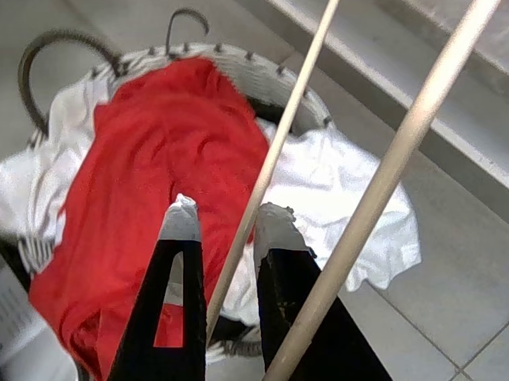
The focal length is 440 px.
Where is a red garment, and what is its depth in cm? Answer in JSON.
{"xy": [180, 143], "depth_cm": 44.7}
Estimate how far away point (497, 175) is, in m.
0.70
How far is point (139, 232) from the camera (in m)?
0.43
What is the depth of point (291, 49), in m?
0.88
